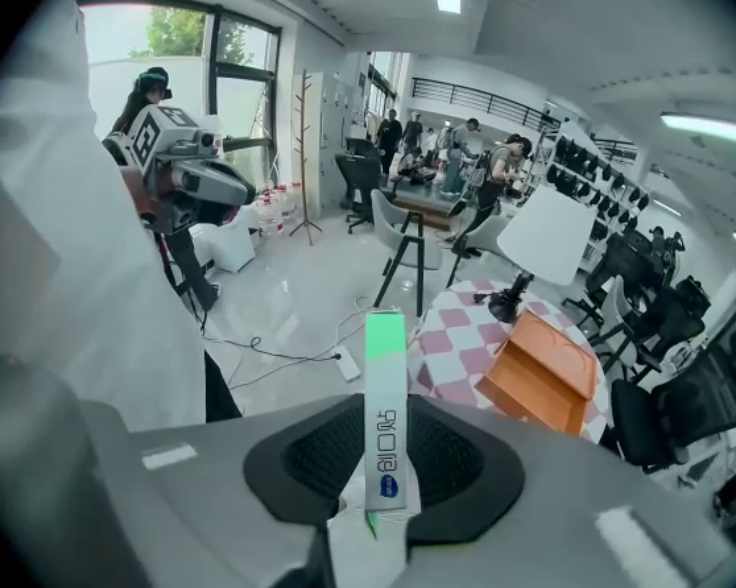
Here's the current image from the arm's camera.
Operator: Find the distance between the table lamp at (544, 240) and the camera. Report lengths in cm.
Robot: 32.0 centimeters
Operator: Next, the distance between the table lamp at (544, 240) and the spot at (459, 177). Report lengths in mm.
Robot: 4128 millimeters
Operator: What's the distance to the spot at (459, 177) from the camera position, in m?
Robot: 3.451 meters
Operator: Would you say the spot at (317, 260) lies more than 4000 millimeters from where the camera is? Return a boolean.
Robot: false
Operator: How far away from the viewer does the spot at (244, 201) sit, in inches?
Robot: 7.7 inches
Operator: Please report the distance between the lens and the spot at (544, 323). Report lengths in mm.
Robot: 396 millimeters
